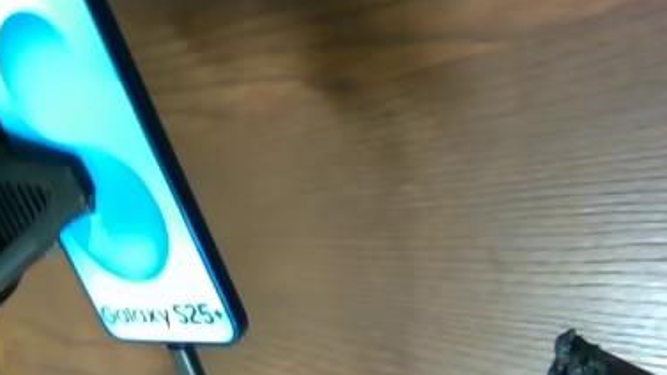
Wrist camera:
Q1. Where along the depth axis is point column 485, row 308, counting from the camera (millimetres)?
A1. approximately 270 mm

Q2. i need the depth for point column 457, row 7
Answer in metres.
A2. approximately 0.247 m

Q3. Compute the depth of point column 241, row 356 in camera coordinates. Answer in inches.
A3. approximately 15.9 in

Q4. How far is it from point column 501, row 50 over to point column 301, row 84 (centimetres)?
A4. approximately 10.8 cm

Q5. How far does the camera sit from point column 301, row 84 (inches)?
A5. approximately 12.2 in

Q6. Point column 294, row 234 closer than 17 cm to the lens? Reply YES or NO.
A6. NO

